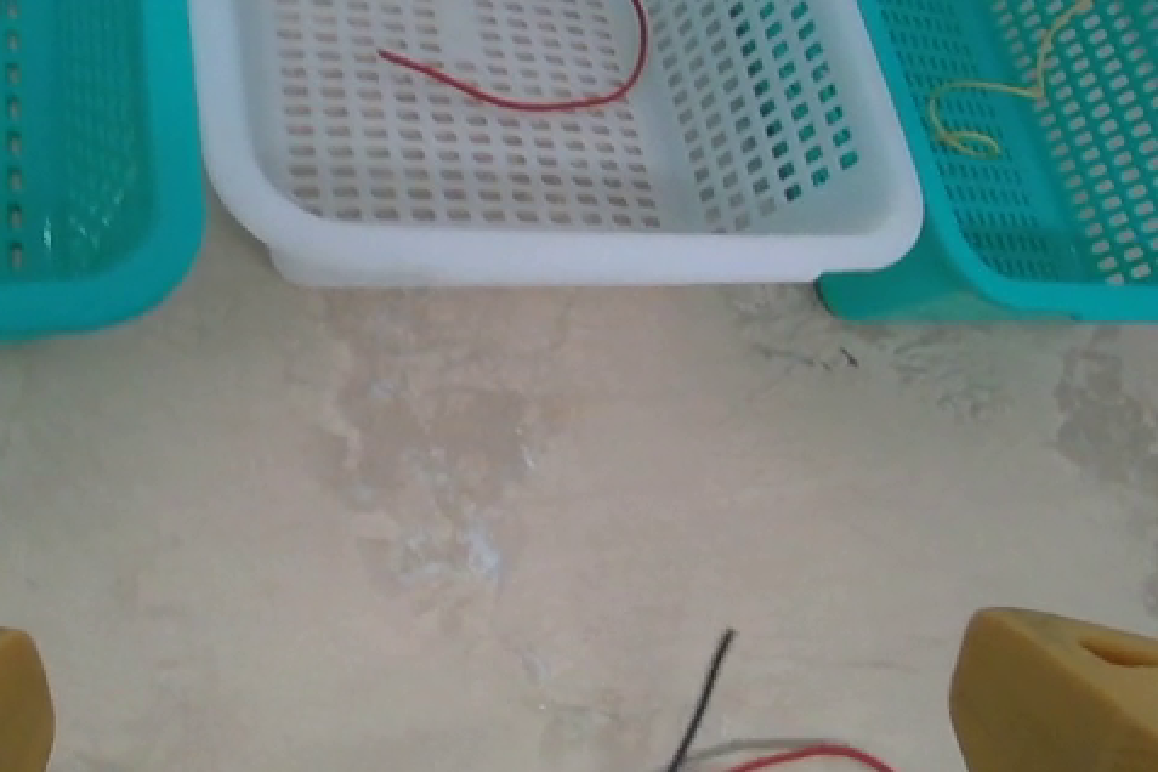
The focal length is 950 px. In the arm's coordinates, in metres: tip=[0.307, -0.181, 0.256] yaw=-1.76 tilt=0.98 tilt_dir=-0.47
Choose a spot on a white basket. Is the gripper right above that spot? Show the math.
White basket: pixel (748, 163)
Spot straight below the gripper: (195, 743)
Gap right in the image ≈ 0.199 m
Gap up in the image ≈ 0.235 m
Image right, in the arm's axes = (cos(yaw), sin(yaw)) = (cos(-1.76), sin(-1.76)) = (-0.188, -0.982)
Image up, in the arm's axes = (-sin(yaw), cos(yaw)) = (0.982, -0.188)
Move = gap right × image right + gap up × image up = 0.199 × (-0.188, -0.982) + 0.235 × (0.982, -0.188) = (0.193, -0.240) m
New position = tip + move = (0.307, -0.181) + (0.193, -0.240) = (0.500, -0.421) m
Distance to move = √(0.193² + (-0.240)²) = 0.308 m
Lined up (within 0.02 m)? 0.308 ≥ 0.02, so no
